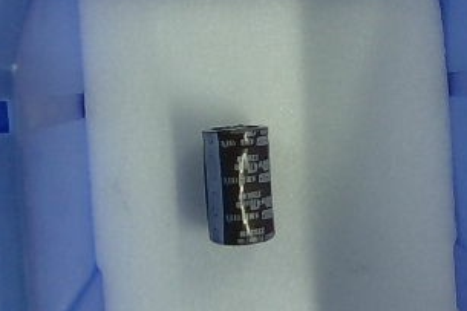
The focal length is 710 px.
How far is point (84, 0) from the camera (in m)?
0.35
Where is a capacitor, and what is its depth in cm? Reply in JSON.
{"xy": [235, 150], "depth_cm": 31.5}
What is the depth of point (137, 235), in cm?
34.8
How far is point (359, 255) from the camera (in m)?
0.36
